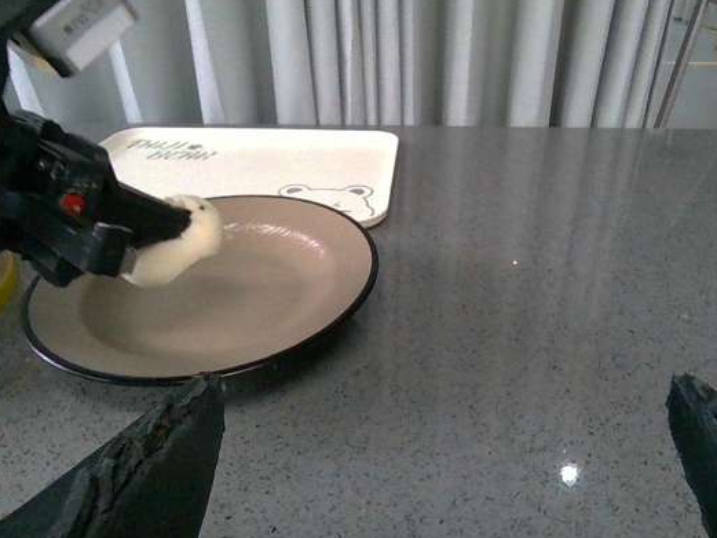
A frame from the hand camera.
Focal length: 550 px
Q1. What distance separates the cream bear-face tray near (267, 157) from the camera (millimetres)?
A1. approximately 682mm

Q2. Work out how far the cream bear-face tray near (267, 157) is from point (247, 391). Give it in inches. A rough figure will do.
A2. approximately 16in

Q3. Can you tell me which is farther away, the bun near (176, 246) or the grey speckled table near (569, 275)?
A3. the grey speckled table

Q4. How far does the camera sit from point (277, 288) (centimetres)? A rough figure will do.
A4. approximately 40cm

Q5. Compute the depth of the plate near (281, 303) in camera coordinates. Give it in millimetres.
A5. approximately 381mm

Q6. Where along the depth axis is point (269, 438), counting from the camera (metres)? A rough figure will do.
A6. approximately 0.30m

